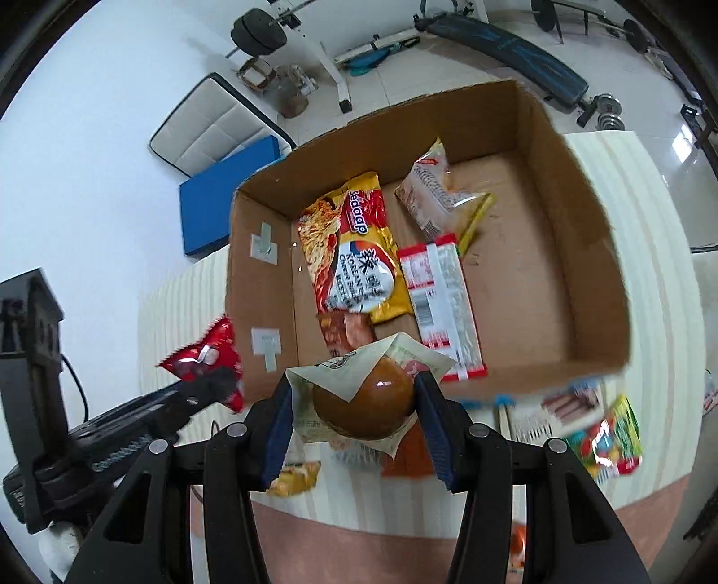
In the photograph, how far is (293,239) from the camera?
39.4cm

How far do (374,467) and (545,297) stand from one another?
0.280m

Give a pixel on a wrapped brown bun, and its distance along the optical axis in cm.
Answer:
(363, 400), 10.6 cm

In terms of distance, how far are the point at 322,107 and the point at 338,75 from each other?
0.255m

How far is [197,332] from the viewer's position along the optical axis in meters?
0.511

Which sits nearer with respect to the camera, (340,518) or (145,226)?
(340,518)

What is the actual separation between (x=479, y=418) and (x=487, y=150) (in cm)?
30.8

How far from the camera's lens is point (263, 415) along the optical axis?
0.085 meters

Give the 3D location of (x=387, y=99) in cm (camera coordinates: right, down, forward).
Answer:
(17.7, -119.3, 128.2)

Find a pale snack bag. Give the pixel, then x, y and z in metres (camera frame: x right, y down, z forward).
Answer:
[440,198], at (0.078, -0.099, 0.237)

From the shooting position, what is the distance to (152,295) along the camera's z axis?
2.144 feet

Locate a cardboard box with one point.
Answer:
(578,252)

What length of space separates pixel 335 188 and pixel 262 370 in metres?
0.242

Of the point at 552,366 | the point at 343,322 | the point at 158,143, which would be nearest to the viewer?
the point at 552,366

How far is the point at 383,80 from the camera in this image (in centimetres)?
131.0

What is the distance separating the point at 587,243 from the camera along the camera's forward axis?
16.0 cm

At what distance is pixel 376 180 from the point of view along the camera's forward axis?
30.7 centimetres

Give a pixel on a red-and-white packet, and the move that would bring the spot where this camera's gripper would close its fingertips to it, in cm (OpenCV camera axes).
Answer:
(440, 296), offset (8.1, -4.5, 13.3)

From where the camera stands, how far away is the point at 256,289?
32.3 centimetres

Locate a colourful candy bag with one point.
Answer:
(606, 439)

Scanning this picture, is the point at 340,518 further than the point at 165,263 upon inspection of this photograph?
No

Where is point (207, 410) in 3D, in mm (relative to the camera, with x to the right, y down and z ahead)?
(-300, 213, 475)

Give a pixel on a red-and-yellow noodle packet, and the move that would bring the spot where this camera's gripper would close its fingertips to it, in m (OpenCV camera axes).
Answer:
(354, 252), offset (-0.004, -0.093, 0.166)
